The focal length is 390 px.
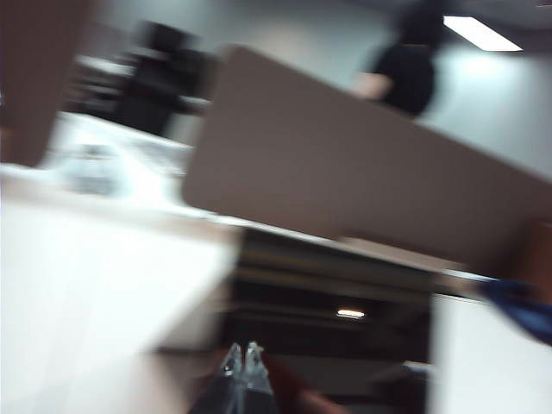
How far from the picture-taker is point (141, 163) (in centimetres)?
101.3

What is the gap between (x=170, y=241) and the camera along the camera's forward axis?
25.80 inches

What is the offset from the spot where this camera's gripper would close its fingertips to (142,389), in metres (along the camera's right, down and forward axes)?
(-0.116, 0.124, 0.256)

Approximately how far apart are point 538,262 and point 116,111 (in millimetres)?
2669

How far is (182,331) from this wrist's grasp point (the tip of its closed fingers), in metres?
0.36

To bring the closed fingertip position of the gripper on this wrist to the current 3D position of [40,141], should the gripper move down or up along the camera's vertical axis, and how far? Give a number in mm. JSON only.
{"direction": "up", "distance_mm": 142}

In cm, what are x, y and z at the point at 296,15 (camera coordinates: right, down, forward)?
(13.2, -196.8, 401.0)

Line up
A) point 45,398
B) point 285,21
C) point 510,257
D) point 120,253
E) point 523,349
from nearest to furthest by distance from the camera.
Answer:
point 45,398 → point 120,253 → point 523,349 → point 510,257 → point 285,21

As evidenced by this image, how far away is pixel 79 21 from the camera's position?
56.1 cm

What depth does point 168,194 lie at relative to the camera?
87.3 cm

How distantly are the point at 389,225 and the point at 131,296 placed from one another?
26.58 inches

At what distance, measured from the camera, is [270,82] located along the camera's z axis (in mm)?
724

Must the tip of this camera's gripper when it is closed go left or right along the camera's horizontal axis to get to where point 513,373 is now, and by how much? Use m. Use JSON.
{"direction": "right", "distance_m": 0.413}

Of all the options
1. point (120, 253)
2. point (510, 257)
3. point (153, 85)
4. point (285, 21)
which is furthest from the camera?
point (285, 21)

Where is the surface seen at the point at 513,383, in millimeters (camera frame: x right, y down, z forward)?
(383, 292, 653)

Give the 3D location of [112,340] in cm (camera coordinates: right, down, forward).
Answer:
(-17.0, 13.2, 39.3)

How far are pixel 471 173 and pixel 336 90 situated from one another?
44.8 cm

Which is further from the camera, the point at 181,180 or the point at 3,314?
the point at 181,180

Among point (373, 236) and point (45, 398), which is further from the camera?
point (373, 236)

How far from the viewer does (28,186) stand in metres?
0.64

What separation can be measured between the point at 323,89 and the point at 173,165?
51.7cm

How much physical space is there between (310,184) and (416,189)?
0.930 feet

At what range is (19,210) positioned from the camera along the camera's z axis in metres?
0.56

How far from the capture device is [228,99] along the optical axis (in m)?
0.71

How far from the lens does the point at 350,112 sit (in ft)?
2.64

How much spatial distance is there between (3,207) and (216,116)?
1.177 ft

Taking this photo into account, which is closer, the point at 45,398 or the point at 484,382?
the point at 45,398
